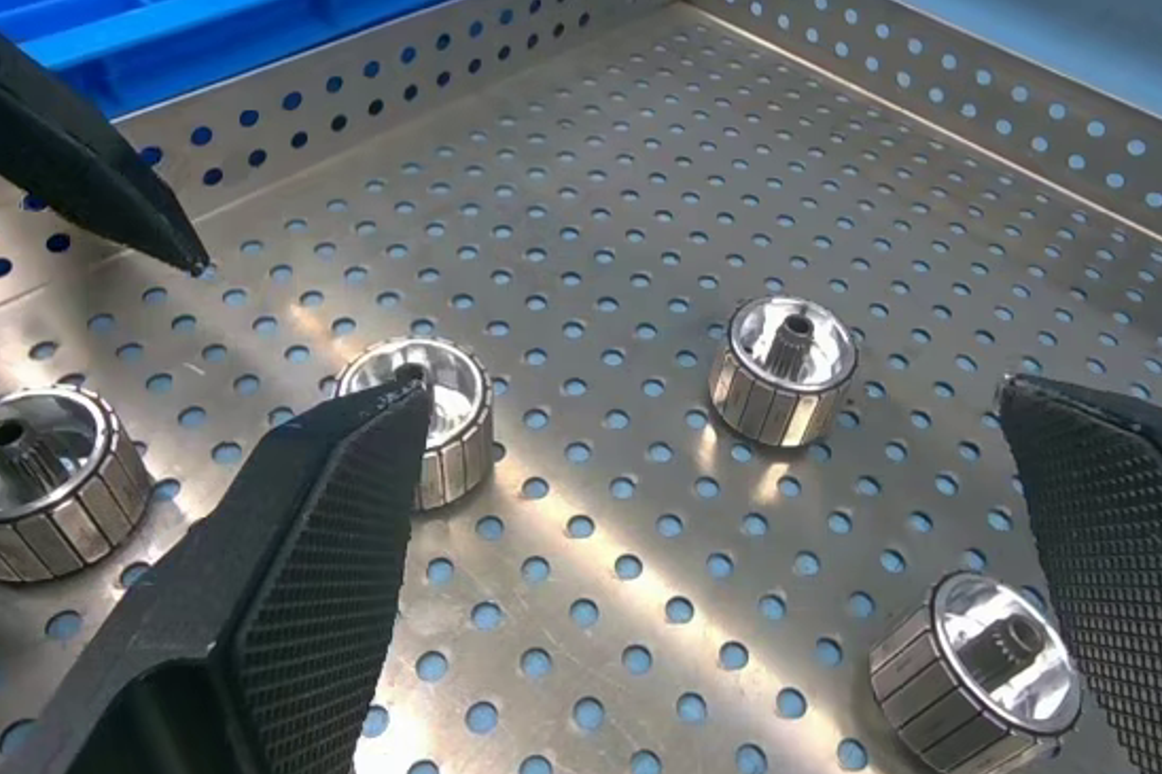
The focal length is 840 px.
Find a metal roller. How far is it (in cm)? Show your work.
Location: (49, 473)
Opposite edges: (51, 387), (51, 577)
Size in the image = 577 - 387 = 190 px
Actual size ~ 4.2 cm
Distance from the camera = focal length * actual size / size in the image = 840 * 4.2 / 190 = 18.6 cm
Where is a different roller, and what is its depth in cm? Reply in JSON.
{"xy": [974, 673], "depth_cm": 16.3}
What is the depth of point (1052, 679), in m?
0.165
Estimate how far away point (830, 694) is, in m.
0.187
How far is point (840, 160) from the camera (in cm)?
34.0
